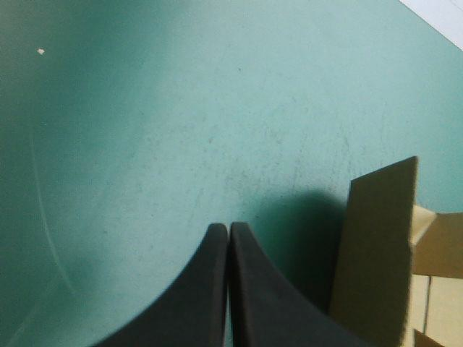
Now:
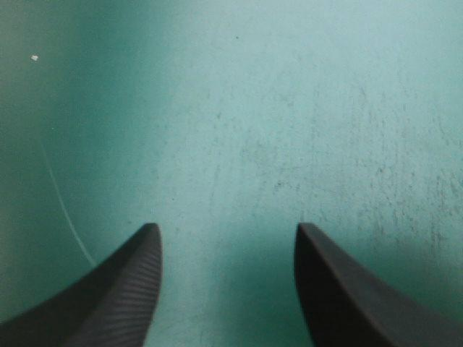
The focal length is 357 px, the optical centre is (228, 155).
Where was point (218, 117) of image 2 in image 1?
[210, 142]
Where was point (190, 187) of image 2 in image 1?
[171, 206]
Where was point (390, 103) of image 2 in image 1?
[369, 157]
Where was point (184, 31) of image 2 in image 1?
[191, 54]
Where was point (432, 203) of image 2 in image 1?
hidden
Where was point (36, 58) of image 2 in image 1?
[42, 51]
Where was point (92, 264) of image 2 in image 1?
[60, 268]
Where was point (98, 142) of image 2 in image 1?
[88, 146]
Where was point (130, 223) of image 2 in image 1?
[105, 233]
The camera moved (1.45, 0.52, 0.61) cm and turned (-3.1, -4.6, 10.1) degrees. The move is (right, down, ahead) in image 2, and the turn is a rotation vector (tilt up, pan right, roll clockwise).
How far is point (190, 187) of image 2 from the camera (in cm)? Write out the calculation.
Same point in image 1: (171, 206)
Lens distortion: small
Corrected for the turn = (171, 206) rotated by (3.1, 4.6, -10.1) degrees = (208, 193)
Disparity in x = 208 - 190 = 18 px
Pixels from centre = 208 - 228 = -20 px
Depth = (focal length · move right - pixels from centre · move ahead) / disparity = (357 · 1.45 - (-20) · 0.61) / 18 = (517.65 - (-12.2)) / 18 = 529.85 / 18 = 29.4 cm
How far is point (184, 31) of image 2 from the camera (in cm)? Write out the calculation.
Same point in image 1: (191, 54)
Lens distortion: small
Corrected for the turn = (191, 54) rotated by (3.1, 4.6, -10.1) degrees = (200, 39)
Disparity in x = 200 - 184 = 16 px
Pixels from centre = 200 - 228 = -28 px
Depth = (focal length · move right - pixels from centre · move ahead) / disparity = (357 · 1.45 - (-28) · 0.61) / 16 = (517.65 - (-17.08)) / 16 = 534.73 / 16 = 33.4 cm
